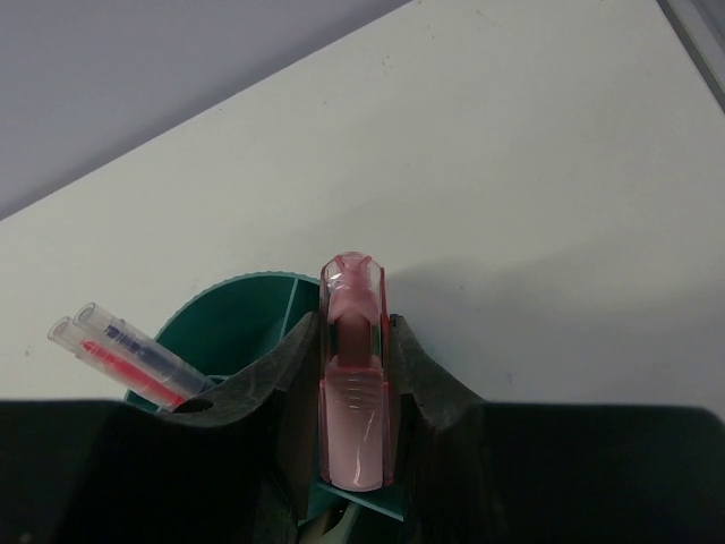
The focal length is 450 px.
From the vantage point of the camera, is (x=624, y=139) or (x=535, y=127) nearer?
(x=624, y=139)

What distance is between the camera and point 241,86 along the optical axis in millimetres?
356

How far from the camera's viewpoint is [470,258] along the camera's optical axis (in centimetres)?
25.6

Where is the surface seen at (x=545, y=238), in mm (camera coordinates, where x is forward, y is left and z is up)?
(243, -95, 17)

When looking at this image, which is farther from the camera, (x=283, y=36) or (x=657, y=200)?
(x=283, y=36)

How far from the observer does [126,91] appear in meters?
0.33

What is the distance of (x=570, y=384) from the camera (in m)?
0.22

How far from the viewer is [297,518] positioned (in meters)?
0.10

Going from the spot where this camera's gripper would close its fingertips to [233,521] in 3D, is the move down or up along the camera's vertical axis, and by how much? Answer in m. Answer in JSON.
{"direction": "down", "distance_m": 0.017}

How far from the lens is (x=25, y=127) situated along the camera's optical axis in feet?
1.11

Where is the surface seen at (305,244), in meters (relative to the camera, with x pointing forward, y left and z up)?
(0.299, 0.045, 0.016)

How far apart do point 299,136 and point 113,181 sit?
0.19 metres

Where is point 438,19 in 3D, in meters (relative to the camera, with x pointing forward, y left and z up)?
(0.303, -0.046, 0.171)

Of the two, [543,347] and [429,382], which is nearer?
[429,382]

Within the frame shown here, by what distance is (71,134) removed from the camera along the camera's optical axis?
0.36 meters

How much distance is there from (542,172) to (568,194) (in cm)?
1.9

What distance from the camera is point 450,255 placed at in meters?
0.26

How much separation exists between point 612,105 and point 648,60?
0.104ft

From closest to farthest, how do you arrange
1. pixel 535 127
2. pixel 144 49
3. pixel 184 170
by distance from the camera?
pixel 535 127 → pixel 144 49 → pixel 184 170

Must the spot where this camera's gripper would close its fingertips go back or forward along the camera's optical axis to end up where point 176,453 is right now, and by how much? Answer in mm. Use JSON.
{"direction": "back", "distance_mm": 103}

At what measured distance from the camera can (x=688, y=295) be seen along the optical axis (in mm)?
213

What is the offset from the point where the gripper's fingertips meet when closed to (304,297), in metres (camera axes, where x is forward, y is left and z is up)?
(0.036, 0.023, 0.007)

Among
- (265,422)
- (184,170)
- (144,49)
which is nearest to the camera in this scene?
(265,422)

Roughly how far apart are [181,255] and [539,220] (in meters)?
0.26

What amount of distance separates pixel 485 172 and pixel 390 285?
0.288 ft

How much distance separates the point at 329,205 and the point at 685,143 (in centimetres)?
20.6

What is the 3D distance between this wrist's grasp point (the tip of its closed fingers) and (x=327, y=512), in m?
0.09
